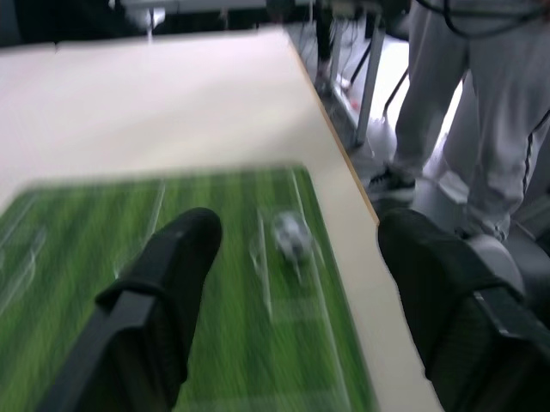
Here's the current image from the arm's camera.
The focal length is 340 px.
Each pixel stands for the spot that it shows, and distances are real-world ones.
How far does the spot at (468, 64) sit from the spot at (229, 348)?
~36.3 in.

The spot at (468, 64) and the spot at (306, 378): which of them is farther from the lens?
The spot at (468, 64).

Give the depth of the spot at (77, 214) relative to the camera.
~10.4 in.

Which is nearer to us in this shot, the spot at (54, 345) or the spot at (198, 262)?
The spot at (198, 262).

